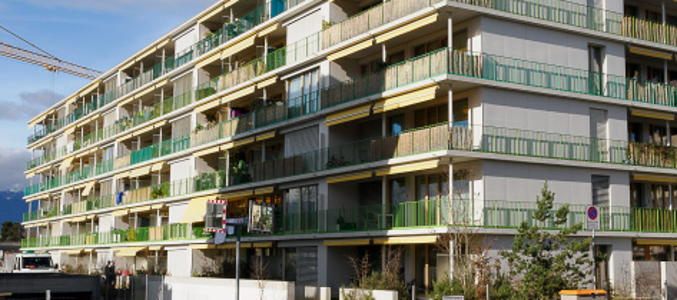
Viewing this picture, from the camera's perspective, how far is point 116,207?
213 ft

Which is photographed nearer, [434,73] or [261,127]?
[434,73]

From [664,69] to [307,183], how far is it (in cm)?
1753

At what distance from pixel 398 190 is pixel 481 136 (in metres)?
5.66

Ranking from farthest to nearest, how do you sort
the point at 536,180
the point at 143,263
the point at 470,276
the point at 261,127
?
the point at 143,263
the point at 261,127
the point at 536,180
the point at 470,276

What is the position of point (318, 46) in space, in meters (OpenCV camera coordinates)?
(-0.92, -4.83, 39.95)

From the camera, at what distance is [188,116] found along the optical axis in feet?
182

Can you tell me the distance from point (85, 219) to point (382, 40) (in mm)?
47083

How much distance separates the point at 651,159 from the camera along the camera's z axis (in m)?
36.2

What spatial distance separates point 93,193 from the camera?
73.4m

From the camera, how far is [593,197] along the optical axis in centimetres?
3465

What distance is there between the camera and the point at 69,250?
75.0 metres

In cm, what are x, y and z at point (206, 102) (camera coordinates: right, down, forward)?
(-777, -285, 5158)

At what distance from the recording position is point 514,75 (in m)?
32.7

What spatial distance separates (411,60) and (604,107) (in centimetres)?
881

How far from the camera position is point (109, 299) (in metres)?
35.2

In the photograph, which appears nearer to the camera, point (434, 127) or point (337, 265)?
point (434, 127)

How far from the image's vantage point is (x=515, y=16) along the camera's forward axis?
107 feet

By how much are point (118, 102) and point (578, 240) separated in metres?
46.7

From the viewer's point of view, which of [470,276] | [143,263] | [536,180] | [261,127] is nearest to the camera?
[470,276]

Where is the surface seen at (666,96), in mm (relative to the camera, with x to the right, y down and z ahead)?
(14777, -2425, 37530)

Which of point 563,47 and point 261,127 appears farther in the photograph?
point 261,127

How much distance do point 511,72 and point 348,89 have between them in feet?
25.4
